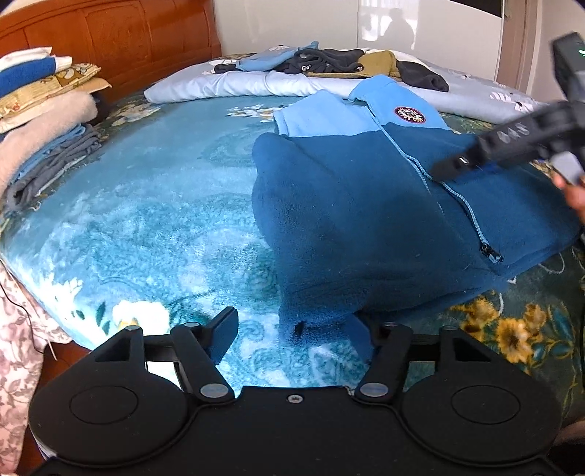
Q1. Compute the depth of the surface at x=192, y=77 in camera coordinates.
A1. 662 mm

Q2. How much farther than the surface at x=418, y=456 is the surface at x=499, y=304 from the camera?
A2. 142 mm

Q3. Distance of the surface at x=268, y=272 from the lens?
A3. 219 mm

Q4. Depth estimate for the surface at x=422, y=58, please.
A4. 1413 mm

